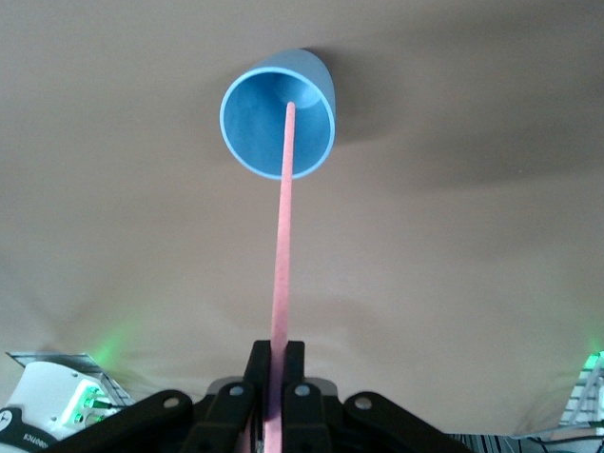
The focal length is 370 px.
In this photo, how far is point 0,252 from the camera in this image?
535 mm

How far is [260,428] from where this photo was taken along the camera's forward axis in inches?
5.05

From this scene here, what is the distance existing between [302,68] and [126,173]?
0.268 metres

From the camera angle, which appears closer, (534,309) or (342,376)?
(534,309)

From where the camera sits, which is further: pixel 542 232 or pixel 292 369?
pixel 542 232

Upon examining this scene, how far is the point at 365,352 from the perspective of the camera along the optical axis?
22.22 inches

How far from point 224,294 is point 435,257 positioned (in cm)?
28.9

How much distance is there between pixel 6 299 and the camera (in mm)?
610

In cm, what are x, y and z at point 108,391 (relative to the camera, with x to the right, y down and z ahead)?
(-41.1, 35.2, 77.7)

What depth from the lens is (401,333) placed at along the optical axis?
0.523 m

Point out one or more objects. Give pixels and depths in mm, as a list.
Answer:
- chopstick (282, 246): 174 mm

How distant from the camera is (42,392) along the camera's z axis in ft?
2.348

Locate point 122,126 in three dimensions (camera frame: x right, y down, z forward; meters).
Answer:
(-0.185, -0.103, 0.378)

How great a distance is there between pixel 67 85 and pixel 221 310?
1.124ft

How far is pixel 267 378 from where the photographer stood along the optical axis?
0.454ft

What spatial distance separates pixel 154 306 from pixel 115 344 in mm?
159

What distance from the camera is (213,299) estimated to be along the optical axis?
0.533m

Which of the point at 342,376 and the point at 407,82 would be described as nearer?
the point at 407,82
